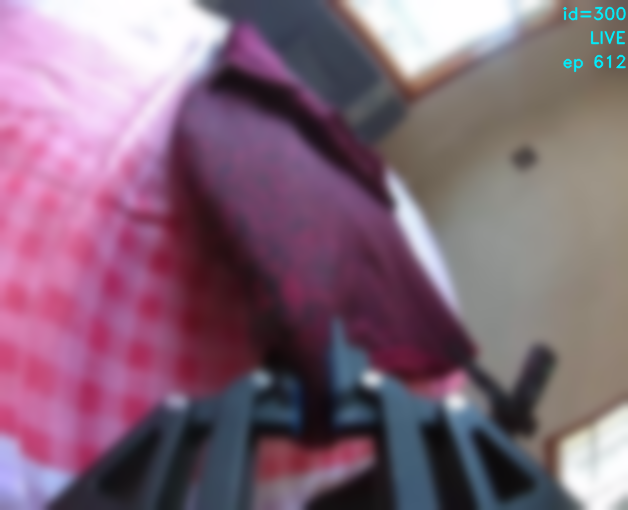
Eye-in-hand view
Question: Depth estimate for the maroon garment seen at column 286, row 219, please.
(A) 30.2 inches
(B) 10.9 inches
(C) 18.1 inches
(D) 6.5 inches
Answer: D

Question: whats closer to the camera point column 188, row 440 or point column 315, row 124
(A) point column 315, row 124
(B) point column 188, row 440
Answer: B

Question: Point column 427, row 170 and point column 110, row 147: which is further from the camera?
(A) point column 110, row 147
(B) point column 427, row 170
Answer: B

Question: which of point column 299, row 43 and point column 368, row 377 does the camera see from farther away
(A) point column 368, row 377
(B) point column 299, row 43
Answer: B

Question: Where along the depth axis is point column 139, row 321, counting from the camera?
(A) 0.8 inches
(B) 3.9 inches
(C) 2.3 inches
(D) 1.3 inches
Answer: B

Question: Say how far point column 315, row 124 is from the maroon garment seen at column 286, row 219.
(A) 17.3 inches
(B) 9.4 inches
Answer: B

